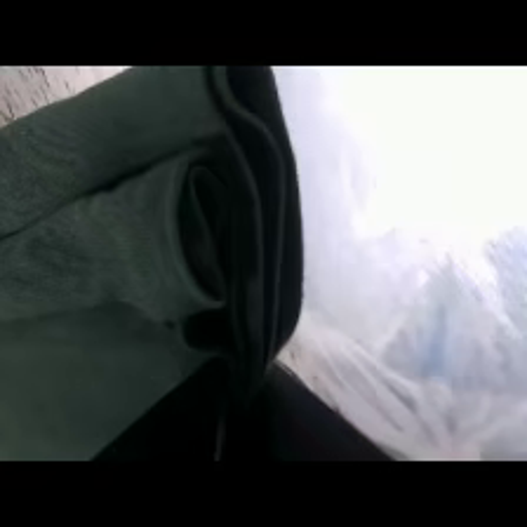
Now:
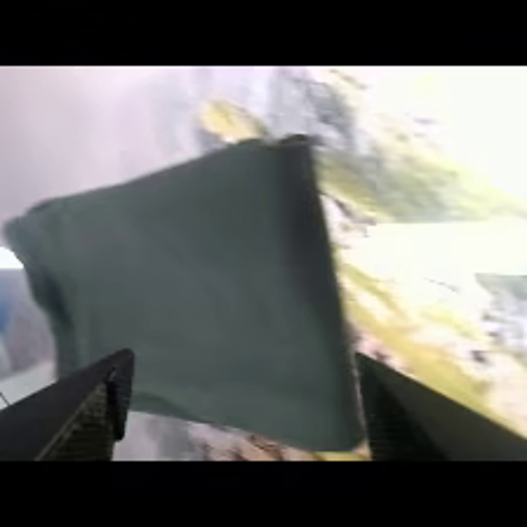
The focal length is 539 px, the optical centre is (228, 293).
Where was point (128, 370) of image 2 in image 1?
on the gripper
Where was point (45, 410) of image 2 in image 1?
on the gripper
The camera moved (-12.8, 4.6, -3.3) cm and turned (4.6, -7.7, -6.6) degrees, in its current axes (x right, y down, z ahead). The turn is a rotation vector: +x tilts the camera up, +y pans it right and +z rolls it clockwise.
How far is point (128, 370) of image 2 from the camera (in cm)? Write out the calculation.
Same point in image 1: it moves with the camera, so can't triangulate
Estimated depth ≈ 19.0 cm
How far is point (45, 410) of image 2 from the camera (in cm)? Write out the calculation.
Same point in image 1: it moves with the camera, so can't triangulate
Estimated depth ≈ 14.0 cm
